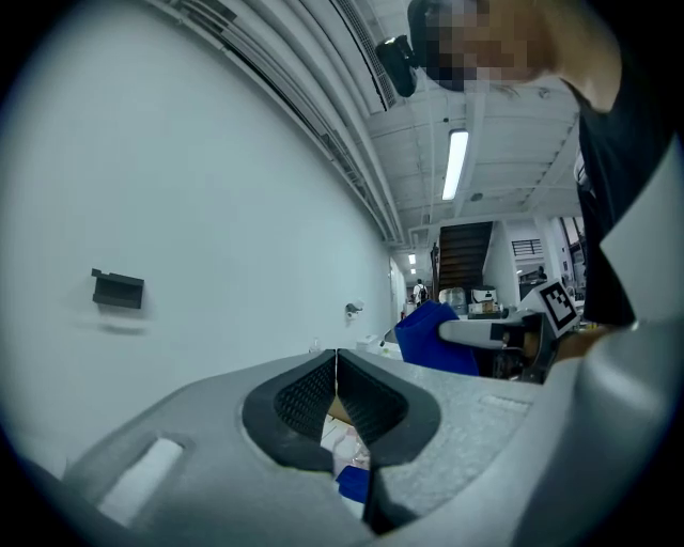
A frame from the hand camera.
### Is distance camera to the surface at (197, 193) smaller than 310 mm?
No

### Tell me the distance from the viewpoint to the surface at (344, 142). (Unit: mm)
1320 mm

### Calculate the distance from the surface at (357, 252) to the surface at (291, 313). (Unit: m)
1.427 m

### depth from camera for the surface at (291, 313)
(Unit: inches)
39.6 in

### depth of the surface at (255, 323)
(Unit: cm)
76.8 cm

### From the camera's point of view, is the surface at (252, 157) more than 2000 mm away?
No

